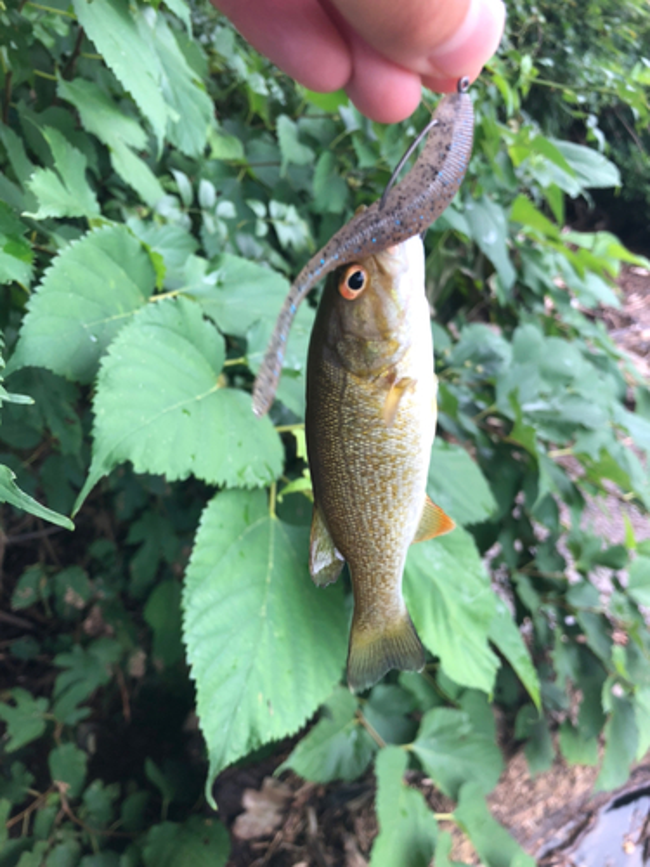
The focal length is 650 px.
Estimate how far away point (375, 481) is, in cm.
19.0
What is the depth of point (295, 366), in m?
0.290
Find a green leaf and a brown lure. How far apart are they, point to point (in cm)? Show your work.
Green leaf: at (257, 626), depth ≈ 24.0 cm
Brown lure: at (382, 221), depth ≈ 16.2 cm
Offset across the image ≈ 13.0 cm
Depth offset = 24.0 - 16.2 = 7.8 cm
Total distance = √(offset across the image² + depth offset²) = √(13.0² + 7.8²) = 15.2 cm
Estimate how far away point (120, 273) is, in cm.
26.1
